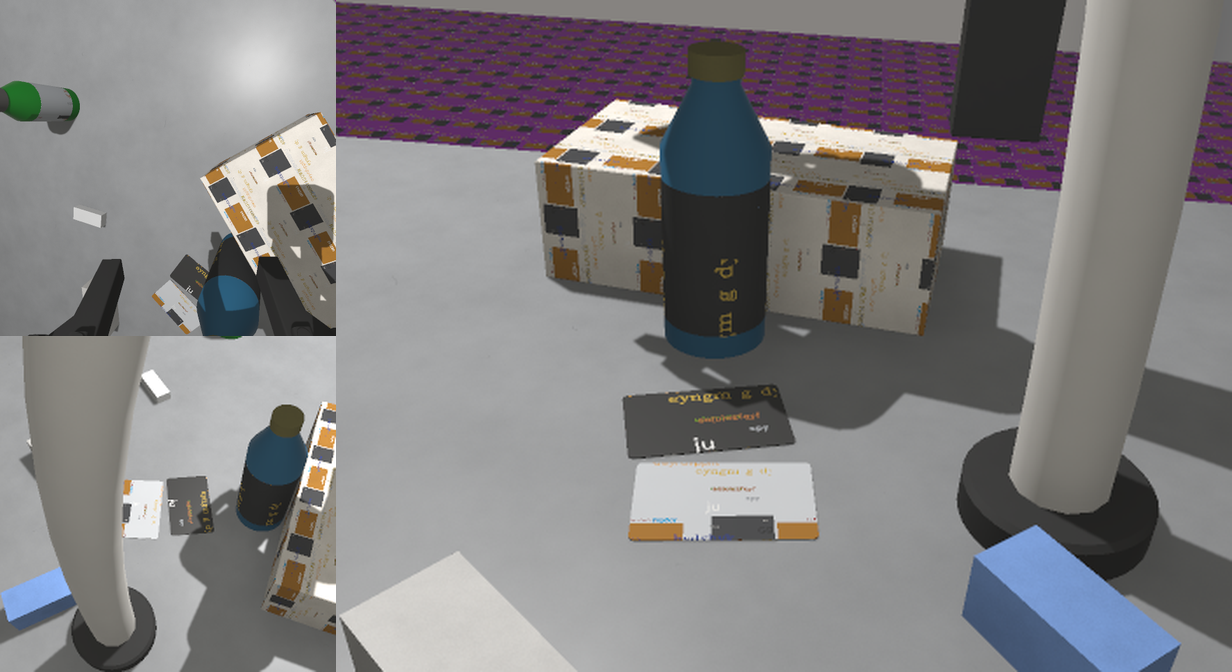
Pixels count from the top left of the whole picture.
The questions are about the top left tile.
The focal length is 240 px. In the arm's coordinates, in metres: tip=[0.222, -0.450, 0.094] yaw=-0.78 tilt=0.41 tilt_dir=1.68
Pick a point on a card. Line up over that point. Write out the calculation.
Card: pixel (190, 275)
Spot straight below the gripper: (231, 192)
Offset right in the image ≈ -0.074 m
Offset up in the image ≈ -0.169 m
Image right, in the arm's axes = (cos(yaw), sin(yaw)) = (cos(-0.78), sin(-0.78)) = (0.711, -0.703)
Image up, in the arm's axes = (-sin(yaw), cos(yaw)) = (0.703, 0.711)
Move = offset right × image right + offset up × image up = -0.074 × (0.711, -0.703) + (-0.169) × (0.703, 0.711) = (-0.171, -0.068) m
Goal = tip + move = (0.222, -0.450) + (-0.171, -0.068) = (0.051, -0.518) m
Distance to move = √((-0.171)² + (-0.068)²) = 0.184 m
Lined up already (within 0.02 m)? 0.184 ≥ 0.02, so no
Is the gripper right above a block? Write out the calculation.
Block: pixel (89, 216)
Spot straight below the gripper: (231, 192)
Offset right in the image ≈ -0.248 m
Offset up in the image ≈ -0.084 m
Image right, in the arm's axes = (cos(yaw), sin(yaw)) = (cos(-0.78), sin(-0.78)) = (0.711, -0.703)
Image up, in the arm's axes = (-sin(yaw), cos(yaw)) = (0.703, 0.711)
Move = offset right × image right + offset up × image up = -0.248 × (0.711, -0.703) + (-0.084) × (0.703, 0.711) = (-0.235, 0.115) m
Goal = tip + move = (0.222, -0.450) + (-0.235, 0.115) = (-0.013, -0.335) m
Distance to move = √((-0.235)² + 0.115²) = 0.262 m
Lined up (within 0.02 m)? 0.262 ≥ 0.02, so no
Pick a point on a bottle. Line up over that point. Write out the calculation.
Bottle: pixel (228, 303)
Spot straight below the gripper: (231, 192)
Offset right in the image ≈ 0.007 m
Offset up in the image ≈ -0.090 m
Image right, in the arm's axes = (cos(yaw), sin(yaw)) = (cos(-0.78), sin(-0.78)) = (0.711, -0.703)
Image up, in the arm's axes = (-sin(yaw), cos(yaw)) = (0.703, 0.711)
Move = offset right × image right + offset up × image up = 0.007 × (0.711, -0.703) + (-0.090) × (0.703, 0.711) = (-0.058, -0.069) m
Goal = tip + move = (0.222, -0.450) + (-0.058, -0.069) = (0.164, -0.519) m
Distance to move = √((-0.058)² + (-0.069)²) = 0.090 m
Lined up already (within 0.02 m)? 0.090 ≥ 0.02, so no
